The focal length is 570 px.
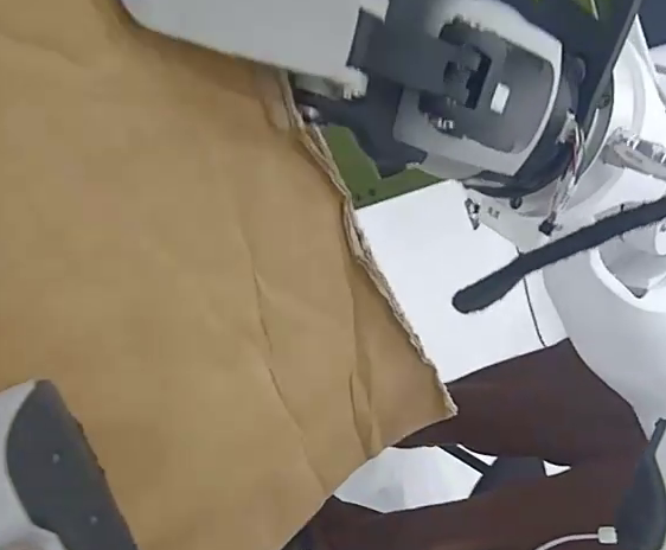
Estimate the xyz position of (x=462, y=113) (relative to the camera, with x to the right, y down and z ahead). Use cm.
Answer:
(3.4, -4.2, 15.7)

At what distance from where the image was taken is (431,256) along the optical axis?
197.7 centimetres

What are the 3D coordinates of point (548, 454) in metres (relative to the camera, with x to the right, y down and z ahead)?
(0.328, 0.267, 0.811)

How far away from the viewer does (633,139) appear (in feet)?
0.733

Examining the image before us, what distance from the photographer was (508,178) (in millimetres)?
202

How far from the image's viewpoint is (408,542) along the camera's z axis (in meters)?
0.805

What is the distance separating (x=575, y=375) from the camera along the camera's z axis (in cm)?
77.9

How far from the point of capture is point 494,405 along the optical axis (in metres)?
0.852

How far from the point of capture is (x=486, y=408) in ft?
2.821

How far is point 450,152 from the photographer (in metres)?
0.164

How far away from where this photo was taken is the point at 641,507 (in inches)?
3.69

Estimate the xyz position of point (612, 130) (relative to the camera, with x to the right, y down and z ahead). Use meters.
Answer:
(0.104, -0.054, 0.219)
